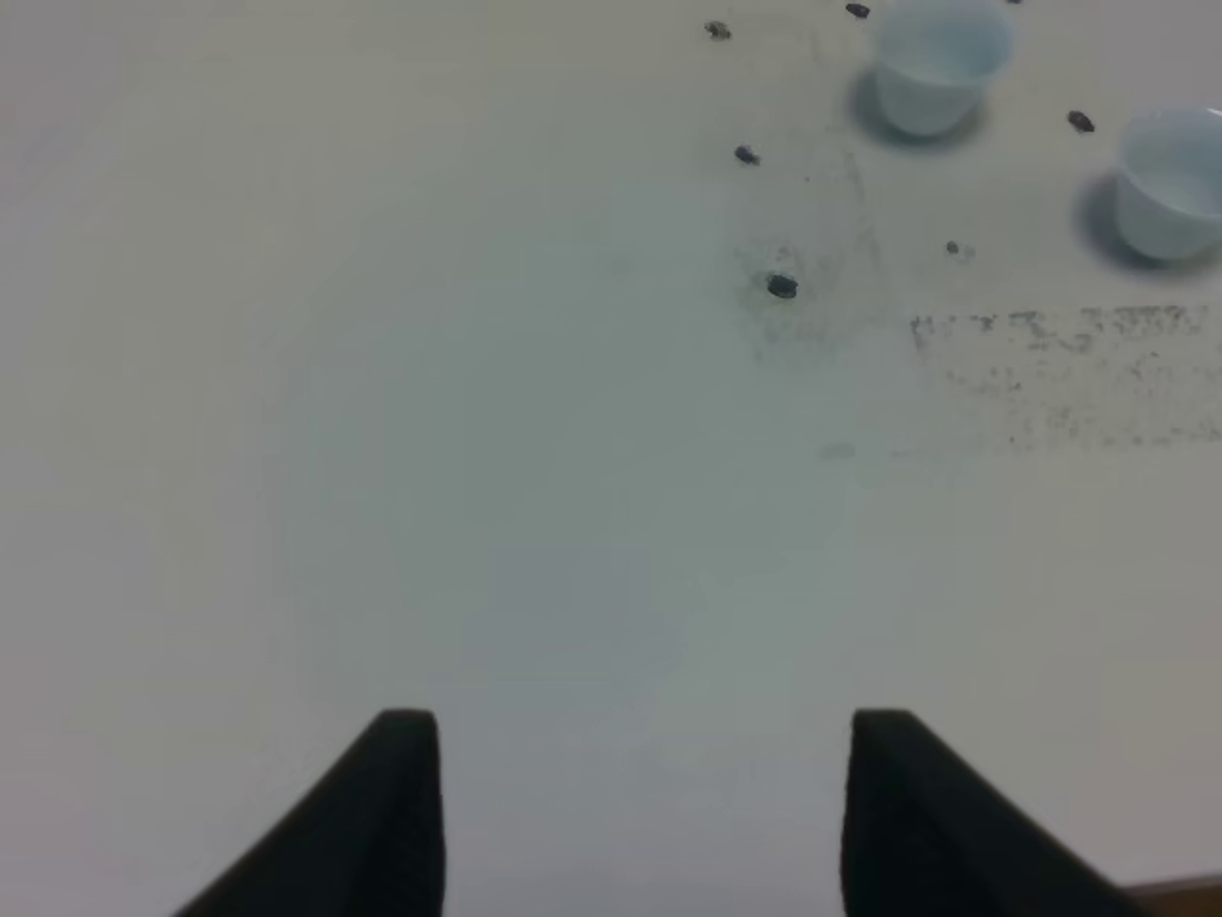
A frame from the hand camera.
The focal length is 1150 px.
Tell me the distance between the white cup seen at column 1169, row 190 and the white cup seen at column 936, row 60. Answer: 10.4 cm
